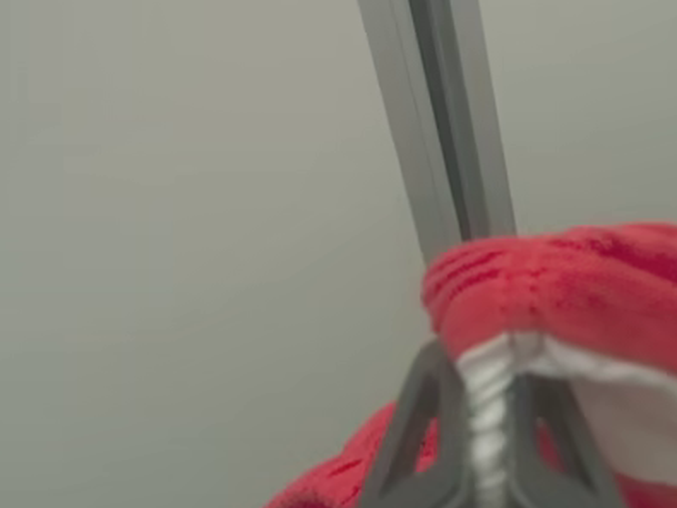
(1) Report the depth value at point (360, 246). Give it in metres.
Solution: It's about 0.488m away.
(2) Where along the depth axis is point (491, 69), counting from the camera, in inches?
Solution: It's roughly 19.4in from the lens.
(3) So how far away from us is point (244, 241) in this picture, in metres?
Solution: Point (244, 241) sits about 0.462m away.
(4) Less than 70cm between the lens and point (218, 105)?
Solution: yes
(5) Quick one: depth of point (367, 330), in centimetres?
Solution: It's 50.5cm away.
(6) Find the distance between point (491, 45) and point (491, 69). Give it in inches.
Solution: It comes to 0.5in.
